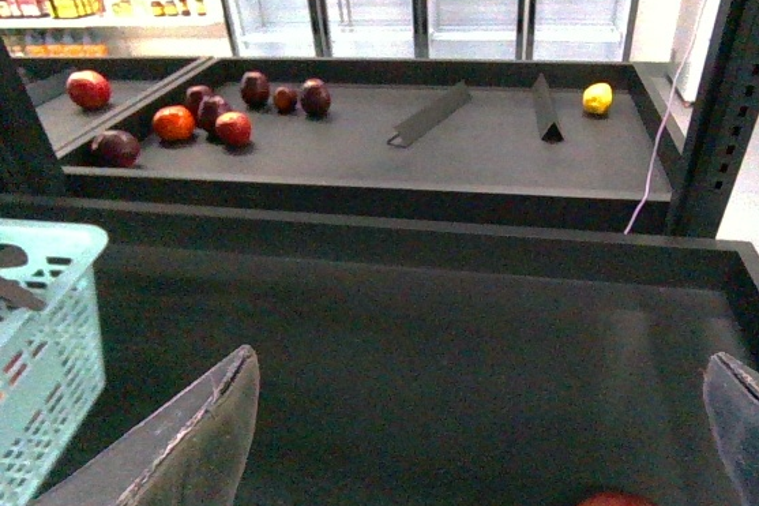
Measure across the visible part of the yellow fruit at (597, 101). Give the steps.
True span ~ 8.5 cm
Endpoints: (597, 82), (597, 116)
Span in the image = 116 - 82 = 34 px
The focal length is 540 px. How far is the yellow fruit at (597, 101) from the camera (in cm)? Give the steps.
Distance = focal length * true span / span in the image = 540 * 8.5 / 34 = 135.0 cm
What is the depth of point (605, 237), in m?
0.767
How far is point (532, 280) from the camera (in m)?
0.803
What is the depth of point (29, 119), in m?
0.874
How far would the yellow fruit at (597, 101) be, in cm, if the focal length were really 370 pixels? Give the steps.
Distance = focal length * true span / span in the image = 370 * 8.5 / 34 = 92.5 cm
